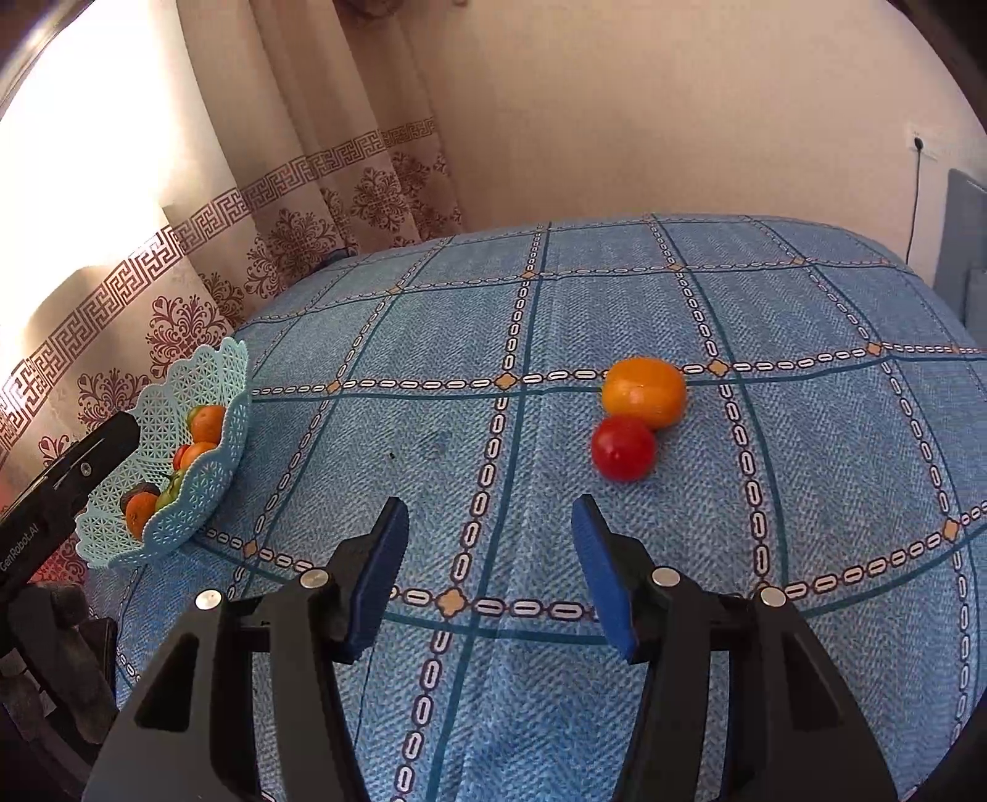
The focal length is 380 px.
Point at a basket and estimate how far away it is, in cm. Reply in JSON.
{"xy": [210, 494], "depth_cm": 17.2}
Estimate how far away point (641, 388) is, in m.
0.160
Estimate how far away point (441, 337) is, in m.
0.270
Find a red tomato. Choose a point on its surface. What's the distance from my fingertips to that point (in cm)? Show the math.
Where the fingertips would meet: pixel (493, 511), depth ≈ 12.9 cm
Red tomato: pixel (623, 448), depth ≈ 14.9 cm
Forward = object depth - fingertip depth = 14.9 - 12.9 = 2.0 cm
Right of the fingertips ≈ 5.4 cm
Down from the fingertips ≈ -2.0 cm
Total distance = √(forward² + right² + down²) = √(2.0² + 5.4² + (-2.0)²) = 6.1 cm
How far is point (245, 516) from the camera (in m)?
0.192
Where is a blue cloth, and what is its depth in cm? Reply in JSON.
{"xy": [494, 346], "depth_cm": 24.9}
